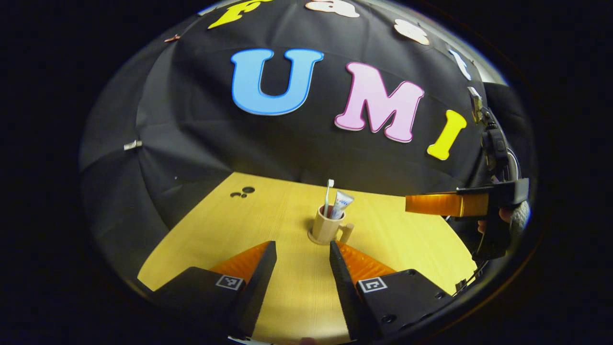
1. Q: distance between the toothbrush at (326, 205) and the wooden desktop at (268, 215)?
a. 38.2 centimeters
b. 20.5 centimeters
b
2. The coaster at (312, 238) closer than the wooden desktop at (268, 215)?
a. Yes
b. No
a
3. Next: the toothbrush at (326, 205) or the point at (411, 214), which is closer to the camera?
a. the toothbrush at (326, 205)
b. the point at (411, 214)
a
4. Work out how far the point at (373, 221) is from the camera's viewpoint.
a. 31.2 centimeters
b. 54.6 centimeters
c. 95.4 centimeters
b
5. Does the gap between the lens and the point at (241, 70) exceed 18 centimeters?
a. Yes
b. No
a
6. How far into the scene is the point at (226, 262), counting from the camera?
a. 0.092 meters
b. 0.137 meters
a
